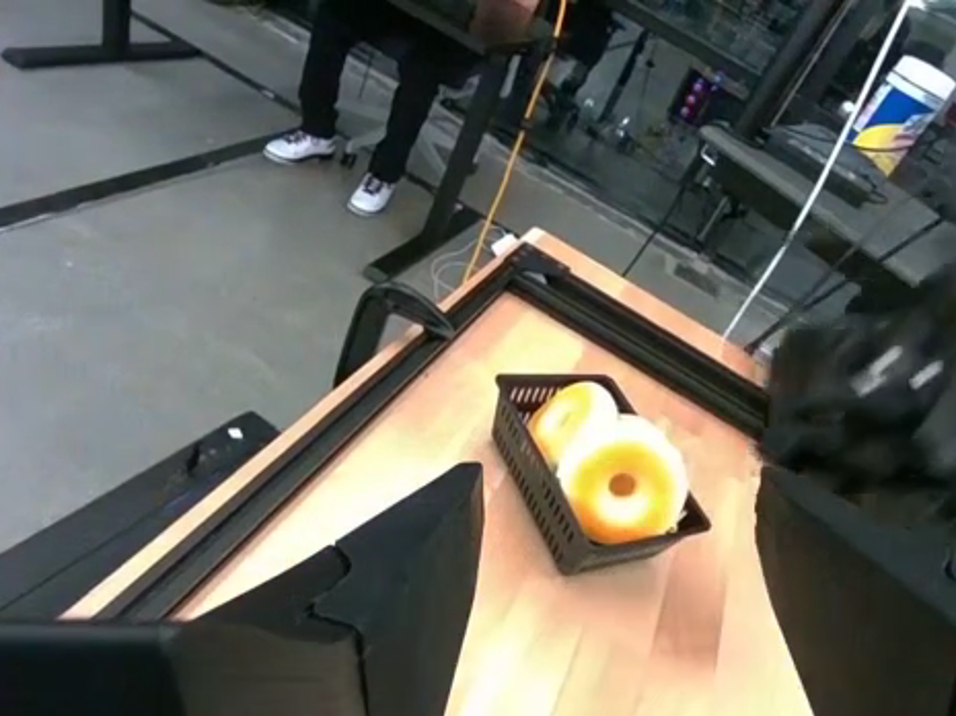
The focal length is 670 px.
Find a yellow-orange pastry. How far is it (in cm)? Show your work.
Location: (623, 482)
Opposite edges: (571, 508), (679, 457)
Span in the image = sqrt((679 - 571)^2 + (508 - 457)^2) = 119 px
Physical span ≈ 7.8 cm
Depth = focal length * physical span / span in the image = 670 * 7.8 / 119 = 43.9 cm
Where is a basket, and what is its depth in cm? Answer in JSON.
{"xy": [523, 389], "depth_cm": 51.2}
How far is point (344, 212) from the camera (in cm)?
244.4
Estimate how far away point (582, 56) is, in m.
3.543
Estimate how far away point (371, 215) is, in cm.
252.3
